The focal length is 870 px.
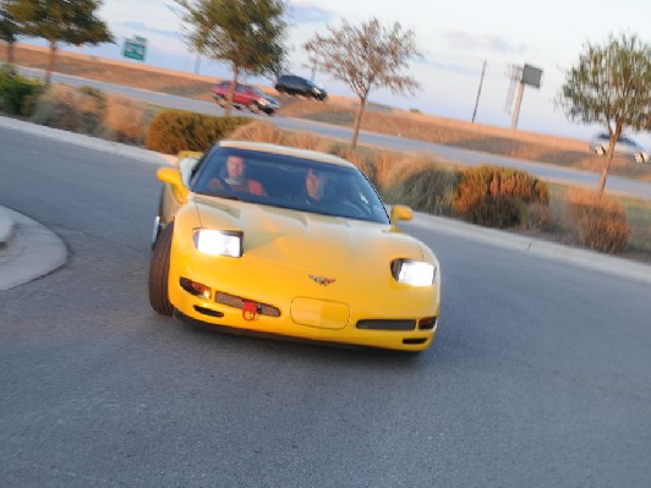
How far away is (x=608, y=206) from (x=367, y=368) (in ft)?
38.7

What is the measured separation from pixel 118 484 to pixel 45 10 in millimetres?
28914

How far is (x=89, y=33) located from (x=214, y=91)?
60.5 ft

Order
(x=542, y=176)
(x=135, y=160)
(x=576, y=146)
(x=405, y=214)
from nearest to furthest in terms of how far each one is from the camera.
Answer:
1. (x=405, y=214)
2. (x=135, y=160)
3. (x=542, y=176)
4. (x=576, y=146)

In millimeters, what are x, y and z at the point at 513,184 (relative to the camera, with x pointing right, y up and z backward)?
(3728, 1190, -17297)

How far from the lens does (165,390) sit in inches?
183

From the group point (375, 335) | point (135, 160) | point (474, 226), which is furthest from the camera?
point (135, 160)

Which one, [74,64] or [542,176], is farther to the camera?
[74,64]

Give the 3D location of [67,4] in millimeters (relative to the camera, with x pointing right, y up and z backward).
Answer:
(-8804, 8197, -29919)

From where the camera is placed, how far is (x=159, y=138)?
20.8 m

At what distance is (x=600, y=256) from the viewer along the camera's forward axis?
48.0 ft

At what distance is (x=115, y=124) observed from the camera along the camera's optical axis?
22.1m

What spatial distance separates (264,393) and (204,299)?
0.82 meters

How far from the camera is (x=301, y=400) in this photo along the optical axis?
483 centimetres

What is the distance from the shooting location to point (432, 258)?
598 centimetres

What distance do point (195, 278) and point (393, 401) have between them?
1427 mm

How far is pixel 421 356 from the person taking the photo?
6.16 metres

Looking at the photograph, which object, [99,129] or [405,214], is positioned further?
[99,129]

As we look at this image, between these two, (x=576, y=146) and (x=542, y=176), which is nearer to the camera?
(x=542, y=176)

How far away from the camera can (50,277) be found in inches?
270

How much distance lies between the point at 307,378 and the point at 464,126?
60.8 metres

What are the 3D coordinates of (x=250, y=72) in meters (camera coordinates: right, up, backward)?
(-2.34, 5.33, -27.18)

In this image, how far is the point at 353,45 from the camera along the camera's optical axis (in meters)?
27.1
